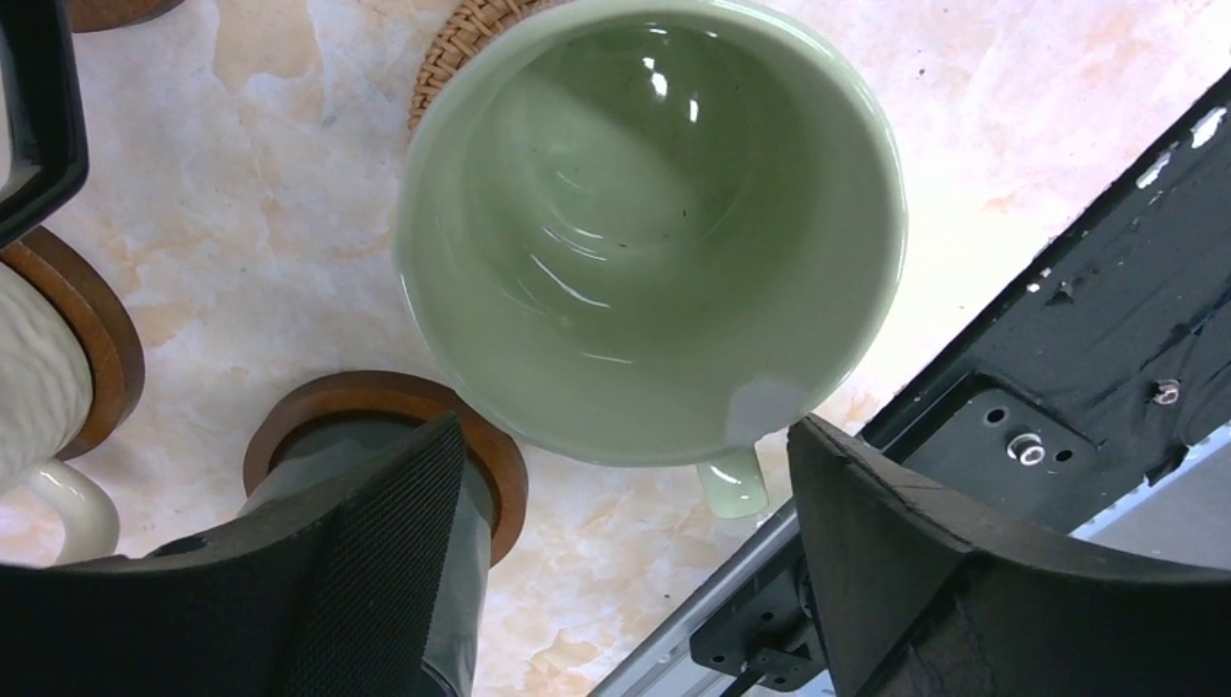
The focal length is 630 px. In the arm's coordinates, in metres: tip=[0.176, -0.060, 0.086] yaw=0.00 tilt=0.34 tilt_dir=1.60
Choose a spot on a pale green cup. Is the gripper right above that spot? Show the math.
Pale green cup: at (652, 243)
Spot straight below the gripper: (625, 429)
Error right in the picture ≈ 0.008 m
Error up in the picture ≈ 0.024 m
Picture right, in the arm's axes = (cos(yaw), sin(yaw)) = (cos(0.00), sin(0.00)) = (1.000, 0.000)
Picture up, in the arm's axes = (-sin(yaw), cos(yaw)) = (0.000, 1.000)
Move = error right × picture right + error up × picture up = 0.008 × (1.000, 0.000) + 0.024 × (0.000, 1.000) = (0.008, 0.024) m
Target = tip + move = (0.176, -0.060) + (0.008, 0.024) = (0.184, -0.036) m
Length of the move = √(0.008² + 0.024²) = 0.025 m
Lined up (within 0.02 m)? 0.025 ≥ 0.02, so no
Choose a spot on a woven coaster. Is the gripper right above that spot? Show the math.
Woven coaster: at (476, 28)
Spot straight below the gripper: (625, 429)
Error right in the picture ≈ -0.041 m
Error up in the picture ≈ 0.082 m
Picture right, in the arm's axes = (cos(yaw), sin(yaw)) = (cos(0.00), sin(0.00)) = (1.000, 0.000)
Picture up, in the arm's axes = (-sin(yaw), cos(yaw)) = (0.000, 1.000)
Move = error right × picture right + error up × picture up = -0.041 × (1.000, 0.000) + 0.082 × (0.000, 1.000) = (-0.041, 0.082) m
Target = tip + move = (0.176, -0.060) + (-0.041, 0.082) = (0.135, 0.022) m
Length of the move = √((-0.041)² + 0.082²) = 0.092 m
Lined up (within 0.02 m)? 0.092 ≥ 0.02, so no
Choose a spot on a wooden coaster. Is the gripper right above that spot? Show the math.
Wooden coaster: at (39, 257)
Spot straight below the gripper: (625, 429)
Error right in the picture ≈ -0.182 m
Error up in the picture ≈ 0.019 m
Picture right, in the arm's axes = (cos(yaw), sin(yaw)) = (cos(0.00), sin(0.00)) = (1.000, 0.000)
Picture up, in the arm's axes = (-sin(yaw), cos(yaw)) = (0.000, 1.000)
Move = error right × picture right + error up × picture up = -0.182 × (1.000, 0.000) + 0.019 × (0.000, 1.000) = (-0.182, 0.019) m
Target = tip + move = (0.176, -0.060) + (-0.182, 0.019) = (-0.006, -0.041) m
Length of the move = √((-0.182)² + 0.019²) = 0.183 m
Lined up (within 0.02 m)? 0.183 ≥ 0.02, so no
